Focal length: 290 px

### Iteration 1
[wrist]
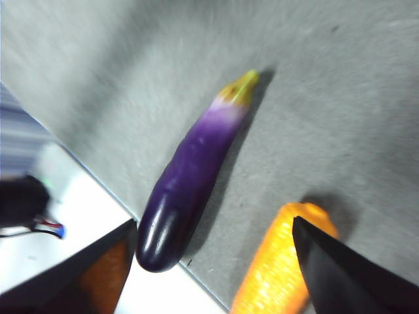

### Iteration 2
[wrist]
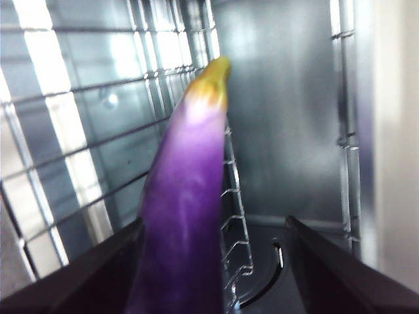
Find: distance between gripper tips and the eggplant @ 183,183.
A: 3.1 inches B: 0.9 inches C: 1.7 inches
B
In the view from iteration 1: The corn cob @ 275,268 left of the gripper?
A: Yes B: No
B
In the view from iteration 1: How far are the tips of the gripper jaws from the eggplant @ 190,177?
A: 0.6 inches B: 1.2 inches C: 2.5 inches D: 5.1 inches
D
